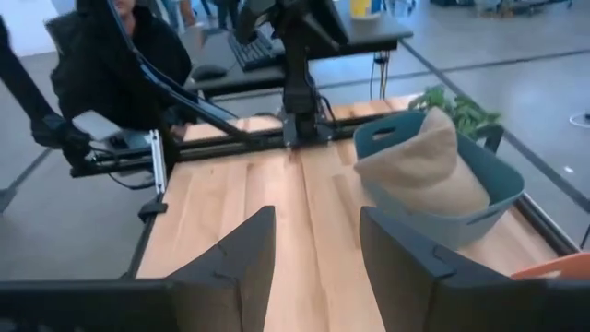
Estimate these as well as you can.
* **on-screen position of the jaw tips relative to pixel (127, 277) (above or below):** Above.
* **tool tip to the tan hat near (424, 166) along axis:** 13.7 in.
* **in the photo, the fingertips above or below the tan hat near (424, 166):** Below.
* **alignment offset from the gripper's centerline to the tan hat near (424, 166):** 7.7 in to the right, 4.2 in down.
